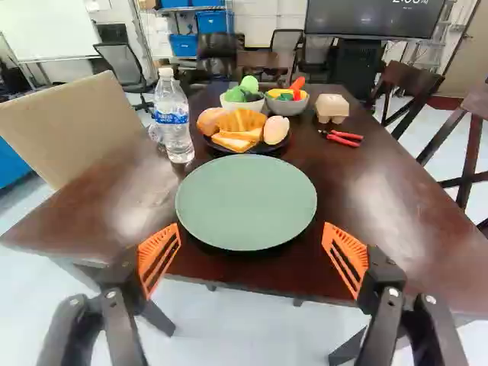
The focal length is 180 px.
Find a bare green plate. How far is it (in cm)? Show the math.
Pixel: (246, 202)
Edge pixels: (175, 202), (316, 202)
Apparent size = 316 - 175 = 141 px
Physical size ~ 24.2 cm
Depth = focal length * physical size / apparent size = 180 * 24.2 / 141 = 30.9 cm
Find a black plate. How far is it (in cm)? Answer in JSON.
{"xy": [263, 149], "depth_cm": 48.6}
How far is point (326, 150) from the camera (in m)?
0.49
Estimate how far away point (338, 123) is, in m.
0.62
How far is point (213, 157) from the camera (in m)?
0.47
